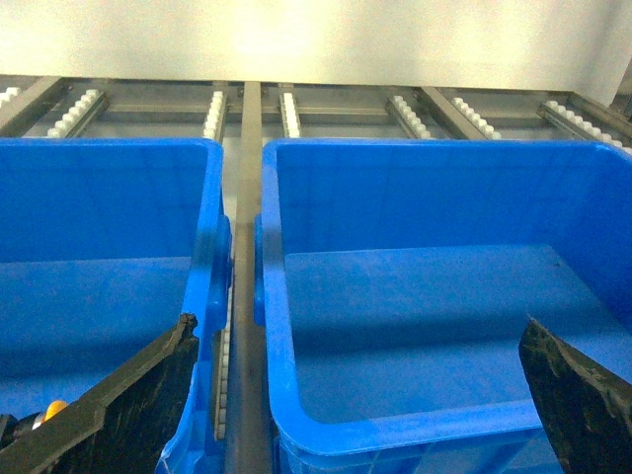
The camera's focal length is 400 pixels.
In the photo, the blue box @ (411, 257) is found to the right of the gripper.
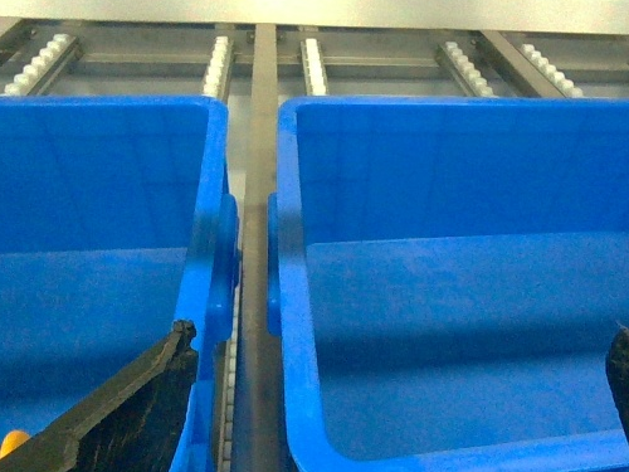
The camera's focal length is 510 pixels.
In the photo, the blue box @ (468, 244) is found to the right of the gripper.
